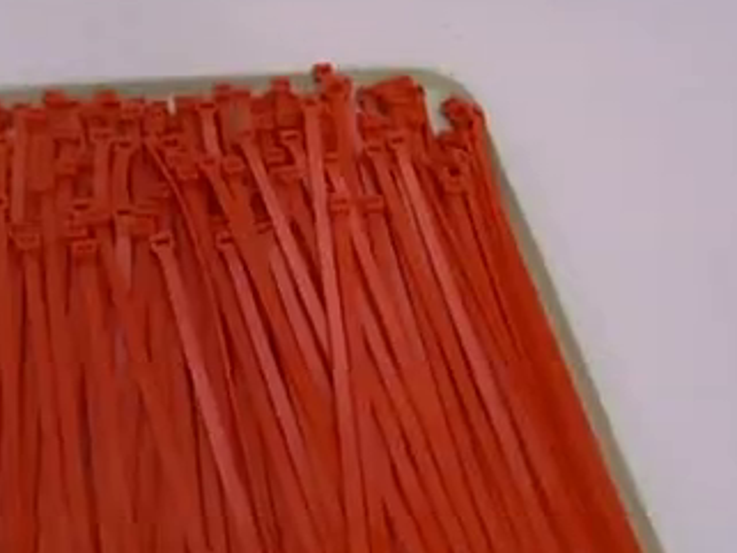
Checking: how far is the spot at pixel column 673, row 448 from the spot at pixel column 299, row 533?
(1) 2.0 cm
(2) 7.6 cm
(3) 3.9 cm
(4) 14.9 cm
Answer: 4
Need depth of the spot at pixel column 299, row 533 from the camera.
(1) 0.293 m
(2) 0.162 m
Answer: 1
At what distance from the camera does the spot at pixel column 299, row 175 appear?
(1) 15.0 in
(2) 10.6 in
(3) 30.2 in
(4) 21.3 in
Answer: 1
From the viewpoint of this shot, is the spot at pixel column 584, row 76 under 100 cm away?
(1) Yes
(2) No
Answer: 1
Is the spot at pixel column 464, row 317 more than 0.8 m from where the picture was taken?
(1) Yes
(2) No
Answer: 2
